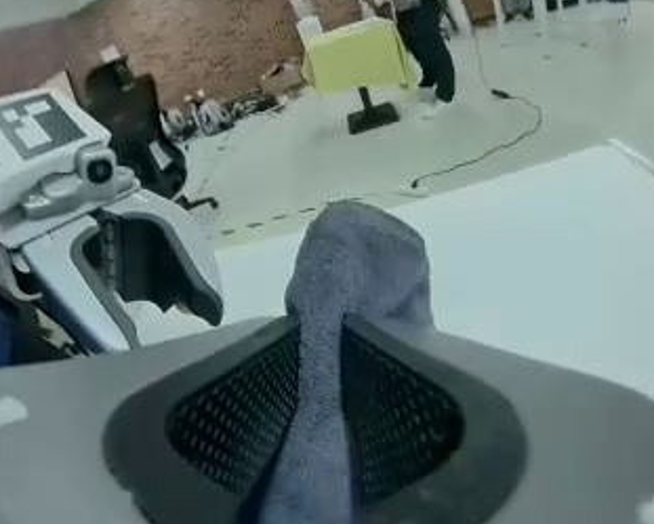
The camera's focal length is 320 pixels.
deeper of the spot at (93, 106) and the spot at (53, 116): the spot at (93, 106)
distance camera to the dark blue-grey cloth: 11.9 cm
